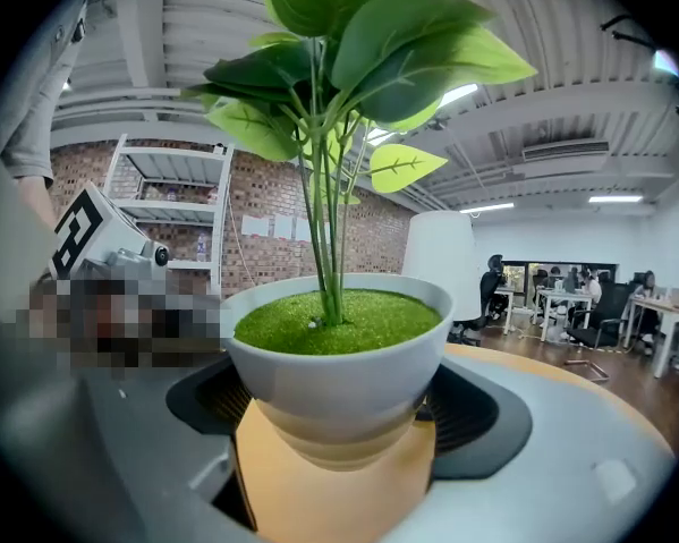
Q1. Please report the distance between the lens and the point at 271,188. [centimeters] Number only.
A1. 186.5

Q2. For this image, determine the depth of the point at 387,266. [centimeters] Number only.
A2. 305.3

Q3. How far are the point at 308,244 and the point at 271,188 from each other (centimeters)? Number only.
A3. 81.9

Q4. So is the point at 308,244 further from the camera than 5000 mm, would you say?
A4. no

